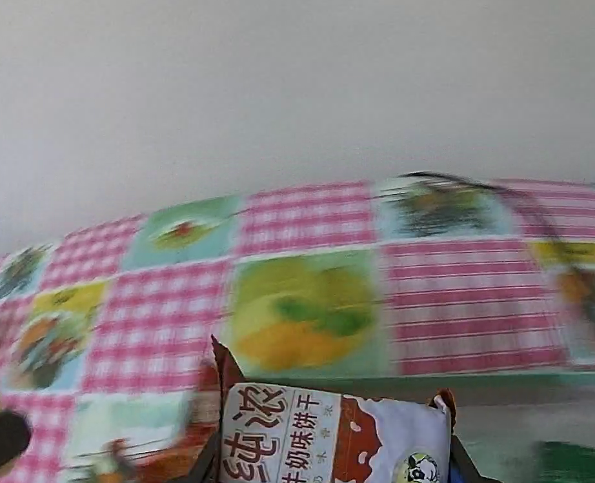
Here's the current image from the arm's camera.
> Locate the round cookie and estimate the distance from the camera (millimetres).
I'd need a view that shows the round cookie, and this one doesn't.
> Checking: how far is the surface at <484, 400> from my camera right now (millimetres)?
It's roughly 200 millimeters from the lens.
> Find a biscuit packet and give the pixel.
<332, 462>
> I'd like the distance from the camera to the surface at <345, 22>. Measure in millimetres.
It's 326 millimeters away.
